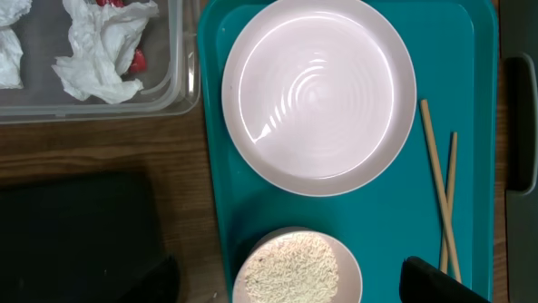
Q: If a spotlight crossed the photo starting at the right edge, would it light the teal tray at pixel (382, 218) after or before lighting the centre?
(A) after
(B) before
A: (B) before
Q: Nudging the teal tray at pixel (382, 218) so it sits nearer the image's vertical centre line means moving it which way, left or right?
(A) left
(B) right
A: (A) left
